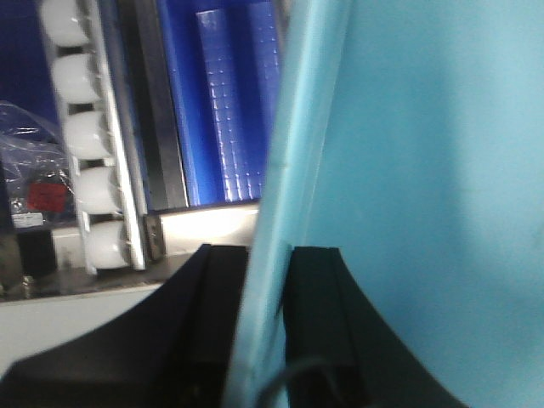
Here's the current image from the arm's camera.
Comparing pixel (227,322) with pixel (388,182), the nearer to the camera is pixel (227,322).
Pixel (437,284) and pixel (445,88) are eight centimetres apart.
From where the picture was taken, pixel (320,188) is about eighteen centimetres away.
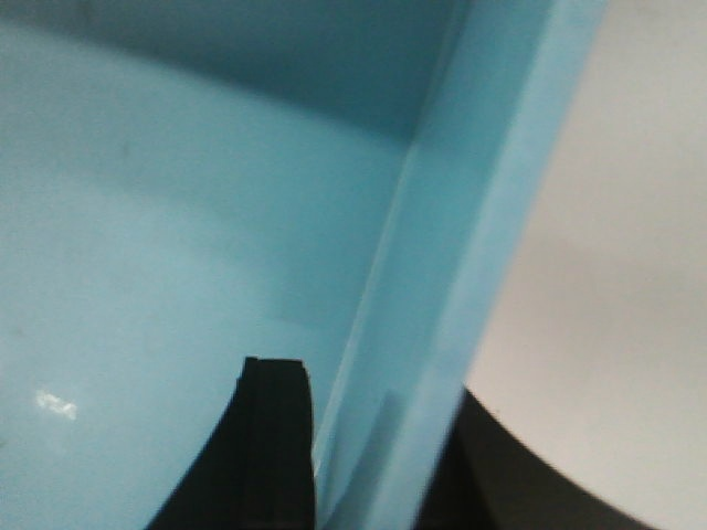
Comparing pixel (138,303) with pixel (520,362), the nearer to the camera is pixel (138,303).
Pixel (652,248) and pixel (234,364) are twenty centimetres apart.
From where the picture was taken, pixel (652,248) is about twenty-six centimetres away.
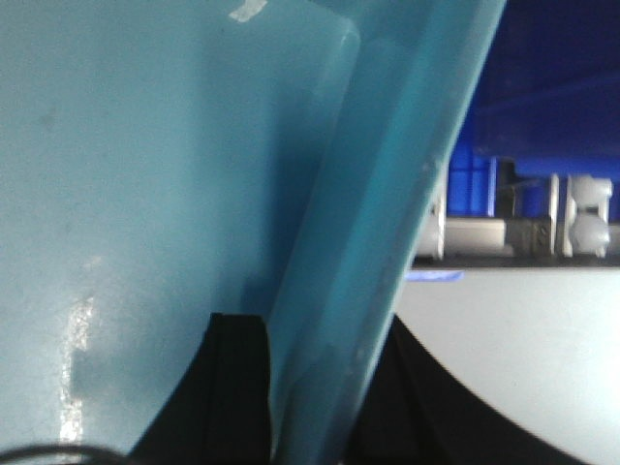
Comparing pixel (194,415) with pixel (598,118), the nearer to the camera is pixel (194,415).
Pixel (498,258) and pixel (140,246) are thirty-four centimetres apart.
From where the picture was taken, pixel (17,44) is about fifteen centimetres away.
